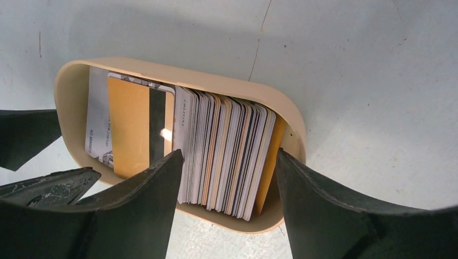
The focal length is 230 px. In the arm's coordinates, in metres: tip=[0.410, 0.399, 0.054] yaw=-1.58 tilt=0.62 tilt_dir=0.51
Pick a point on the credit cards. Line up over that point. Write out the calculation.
Credit cards: pixel (227, 156)
Spot straight below the gripper: (228, 155)
Error right in the picture ≈ -0.002 m
Error up in the picture ≈ -0.002 m
Picture right, in the arm's axes = (cos(yaw), sin(yaw)) = (cos(-1.58), sin(-1.58)) = (-0.009, -1.000)
Picture up, in the arm's axes = (-sin(yaw), cos(yaw)) = (1.000, -0.009)
Move = error right × picture right + error up × picture up = -0.002 × (-0.009, -1.000) + (-0.002) × (1.000, -0.009) = (-0.002, 0.002) m
Goal = tip + move = (0.410, 0.399) + (-0.002, 0.002) = (0.408, 0.401) m
Distance to move = √((-0.002)² + 0.002²) = 0.003 m
Lined up before moving (within 0.02 m)? 0.003 < 0.02, so yes
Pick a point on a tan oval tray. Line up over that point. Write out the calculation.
Tan oval tray: pixel (70, 86)
Spot straight below the gripper: (228, 155)
Error right in the picture ≈ -0.129 m
Error up in the picture ≈ 0.036 m
Picture right, in the arm's axes = (cos(yaw), sin(yaw)) = (cos(-1.58), sin(-1.58)) = (-0.009, -1.000)
Picture up, in the arm's axes = (-sin(yaw), cos(yaw)) = (1.000, -0.009)
Move = error right × picture right + error up × picture up = -0.129 × (-0.009, -1.000) + 0.036 × (1.000, -0.009) = (0.037, 0.129) m
Goal = tip + move = (0.410, 0.399) + (0.037, 0.129) = (0.447, 0.528) m
Distance to move = √(0.037² + 0.129²) = 0.134 m
Lined up before moving (within 0.02 m)? 0.134 ≥ 0.02, so no
